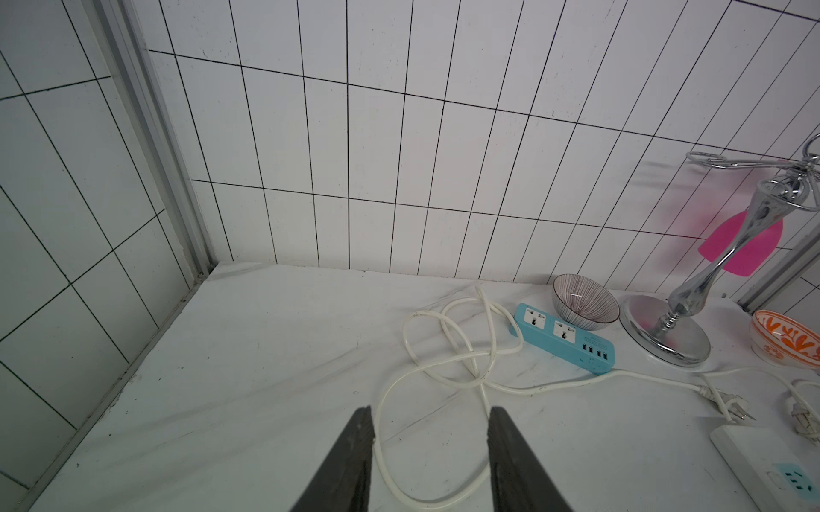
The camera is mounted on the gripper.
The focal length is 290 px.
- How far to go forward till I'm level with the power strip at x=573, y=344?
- ~27.9 cm
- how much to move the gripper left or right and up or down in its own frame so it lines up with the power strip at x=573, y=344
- 23.1 cm right, 22.6 cm down
